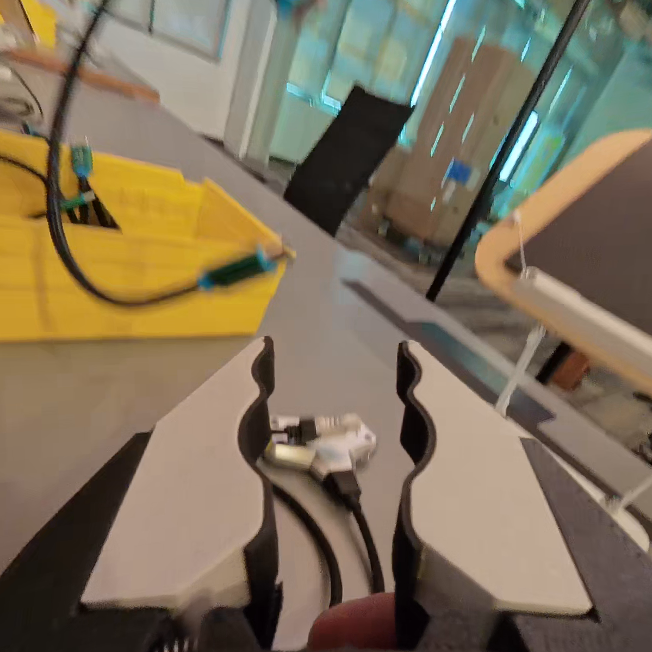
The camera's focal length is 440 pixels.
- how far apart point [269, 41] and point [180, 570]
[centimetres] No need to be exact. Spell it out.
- Five hundred sixty-eight centimetres
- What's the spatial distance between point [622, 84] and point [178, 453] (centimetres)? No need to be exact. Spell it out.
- Six hundred twenty-eight centimetres
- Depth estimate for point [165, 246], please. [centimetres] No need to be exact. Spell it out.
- Thirty-seven centimetres
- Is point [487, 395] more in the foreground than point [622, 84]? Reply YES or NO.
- YES
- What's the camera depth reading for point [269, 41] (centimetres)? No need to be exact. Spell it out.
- Four hundred ninety-three centimetres
